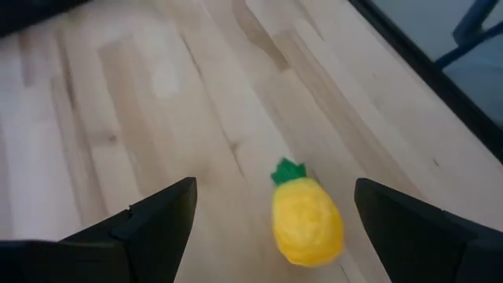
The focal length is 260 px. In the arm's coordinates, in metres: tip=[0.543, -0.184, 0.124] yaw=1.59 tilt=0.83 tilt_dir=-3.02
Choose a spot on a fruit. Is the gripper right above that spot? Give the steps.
Fruit: at (309, 222)
Going straight down, the gripper lands at: (280, 216)
Offset right in the picture ≈ 0.017 m
Offset up in the picture ≈ -0.004 m
Picture right, in the arm's axes = (cos(yaw), sin(yaw)) = (cos(1.59), sin(1.59)) = (-0.019, 1.000)
Picture up, in the arm's axes = (-sin(yaw), cos(yaw)) = (-1.000, -0.019)
Move = offset right * picture right + offset up * picture up = 0.017 * (-0.019, 1.000) + (-0.004) * (-1.000, -0.019) = (0.004, 0.017) m
Goal = tip + move = (0.543, -0.184) + (0.004, 0.017) = (0.547, -0.167) m
Distance to move = sqrt(0.004^2 + 0.017^2) = 0.017 m
Lined up (within 0.02 m)? 0.017 < 0.02, so yes
